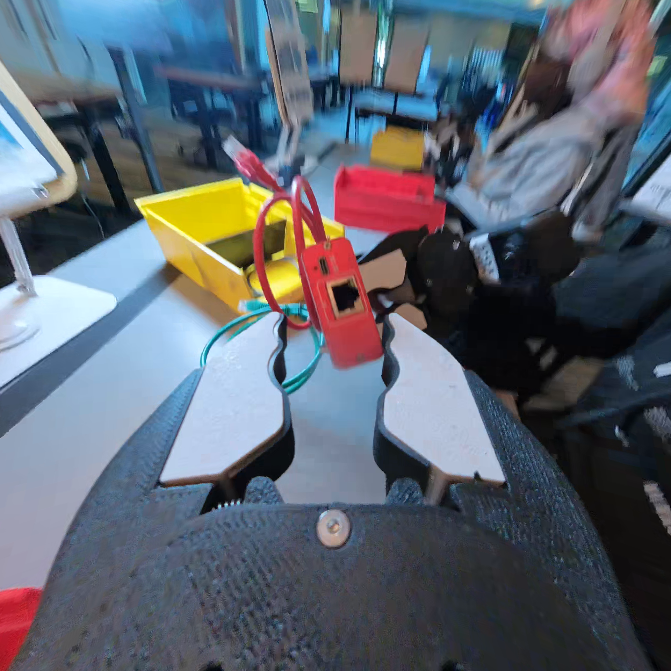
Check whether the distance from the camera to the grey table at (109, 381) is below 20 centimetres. no
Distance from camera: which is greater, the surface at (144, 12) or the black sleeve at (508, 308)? surface at (144, 12)
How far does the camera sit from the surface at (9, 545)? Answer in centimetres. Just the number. 22.8
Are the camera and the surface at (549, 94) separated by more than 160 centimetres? no
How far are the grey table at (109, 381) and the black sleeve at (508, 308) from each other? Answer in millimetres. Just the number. 536
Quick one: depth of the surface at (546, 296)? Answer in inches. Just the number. 15.2
